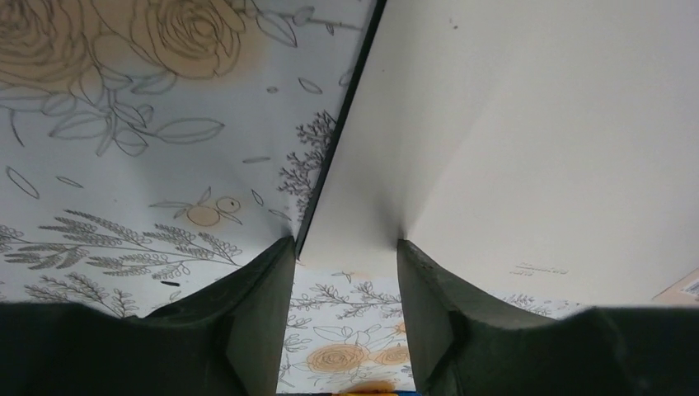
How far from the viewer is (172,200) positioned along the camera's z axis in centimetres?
12.6

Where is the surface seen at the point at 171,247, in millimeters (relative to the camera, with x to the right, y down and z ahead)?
(-72, 18, 142)

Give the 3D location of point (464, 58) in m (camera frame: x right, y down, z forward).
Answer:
(0.033, -0.042, 0.103)

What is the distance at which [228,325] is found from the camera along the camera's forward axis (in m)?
0.065

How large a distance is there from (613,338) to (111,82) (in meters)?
0.120

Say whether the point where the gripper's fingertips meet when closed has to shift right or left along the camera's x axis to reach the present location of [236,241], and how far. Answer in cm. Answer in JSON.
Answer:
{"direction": "left", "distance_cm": 4.5}

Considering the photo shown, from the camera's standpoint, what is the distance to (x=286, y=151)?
4.69 inches

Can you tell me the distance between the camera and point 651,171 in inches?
5.50

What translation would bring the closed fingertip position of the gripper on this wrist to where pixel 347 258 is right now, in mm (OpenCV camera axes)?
(0, 7, 10)

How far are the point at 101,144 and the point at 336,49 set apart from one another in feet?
0.256

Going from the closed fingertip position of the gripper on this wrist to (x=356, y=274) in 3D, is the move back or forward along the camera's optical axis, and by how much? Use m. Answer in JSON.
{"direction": "forward", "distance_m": 0.021}

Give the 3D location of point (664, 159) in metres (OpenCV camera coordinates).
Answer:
(0.122, -0.016, 0.136)

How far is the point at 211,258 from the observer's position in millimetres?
149

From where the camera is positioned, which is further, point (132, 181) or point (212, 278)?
point (212, 278)

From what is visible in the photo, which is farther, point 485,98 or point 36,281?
point 36,281

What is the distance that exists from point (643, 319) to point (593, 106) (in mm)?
110

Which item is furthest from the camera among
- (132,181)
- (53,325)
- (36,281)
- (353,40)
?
(36,281)

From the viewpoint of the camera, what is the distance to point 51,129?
103 mm

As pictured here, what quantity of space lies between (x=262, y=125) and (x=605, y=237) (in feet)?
0.537

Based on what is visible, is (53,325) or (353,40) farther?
(353,40)

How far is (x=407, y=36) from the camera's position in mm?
98

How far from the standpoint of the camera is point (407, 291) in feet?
0.399

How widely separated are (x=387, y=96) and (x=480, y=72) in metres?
0.029

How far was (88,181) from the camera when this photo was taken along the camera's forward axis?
0.384ft

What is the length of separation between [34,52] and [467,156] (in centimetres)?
13.0

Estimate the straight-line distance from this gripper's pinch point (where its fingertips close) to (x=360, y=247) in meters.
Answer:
0.008

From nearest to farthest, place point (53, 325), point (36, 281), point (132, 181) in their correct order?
point (53, 325)
point (132, 181)
point (36, 281)
